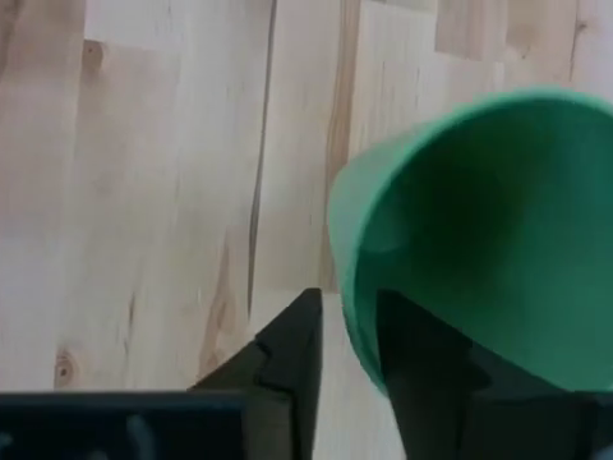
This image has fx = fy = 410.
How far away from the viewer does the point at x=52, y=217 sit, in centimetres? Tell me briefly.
The camera is separated from the point at x=52, y=217 by 19.8cm.
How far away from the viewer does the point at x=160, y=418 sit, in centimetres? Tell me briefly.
The camera is separated from the point at x=160, y=418 by 3.5cm.
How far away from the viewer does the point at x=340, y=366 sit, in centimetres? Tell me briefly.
The camera is separated from the point at x=340, y=366 by 22.2cm.
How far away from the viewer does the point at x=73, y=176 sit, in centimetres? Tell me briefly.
The camera is separated from the point at x=73, y=176 by 20.0cm.
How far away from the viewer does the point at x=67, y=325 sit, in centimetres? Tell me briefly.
The camera is separated from the point at x=67, y=325 by 19.7cm.
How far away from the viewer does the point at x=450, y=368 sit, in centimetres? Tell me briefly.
The camera is separated from the point at x=450, y=368 by 6.4cm.
